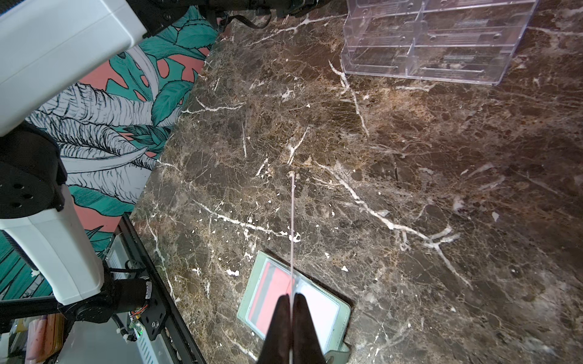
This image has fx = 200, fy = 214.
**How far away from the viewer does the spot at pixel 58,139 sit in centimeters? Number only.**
50.8

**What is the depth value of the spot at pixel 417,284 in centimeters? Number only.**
22.3

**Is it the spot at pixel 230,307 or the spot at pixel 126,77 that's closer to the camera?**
spot at pixel 230,307

